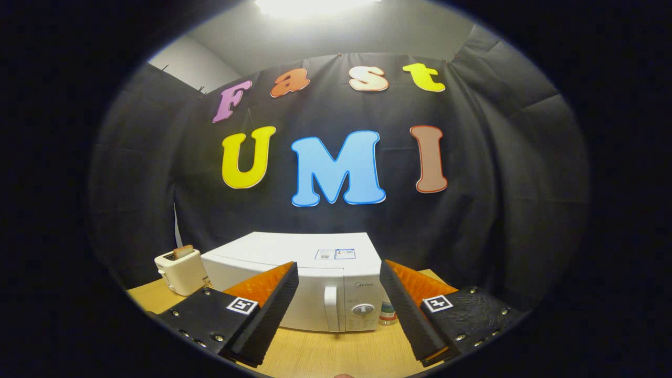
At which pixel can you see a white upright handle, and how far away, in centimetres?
[331, 310], 23 centimeters

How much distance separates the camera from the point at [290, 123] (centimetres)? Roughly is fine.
65 centimeters.

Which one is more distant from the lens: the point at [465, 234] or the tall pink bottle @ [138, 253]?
I can't spot any tall pink bottle.

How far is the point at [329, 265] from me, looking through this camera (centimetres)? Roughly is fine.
27 centimeters.

